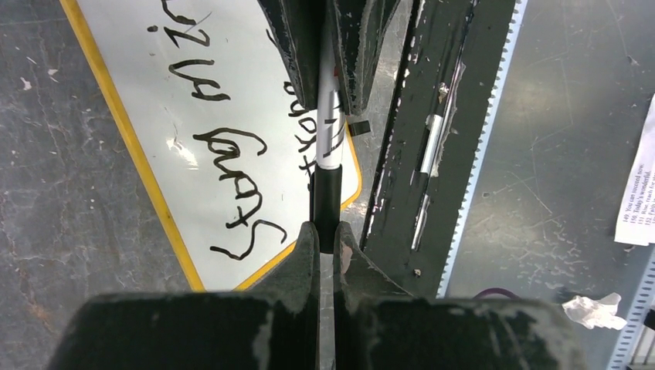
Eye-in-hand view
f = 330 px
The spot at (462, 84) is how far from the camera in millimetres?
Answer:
About 387 millimeters.
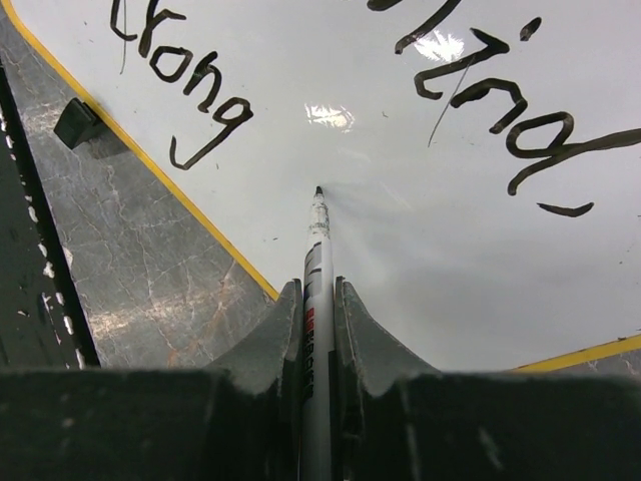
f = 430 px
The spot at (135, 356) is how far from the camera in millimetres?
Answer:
About 260 millimeters.
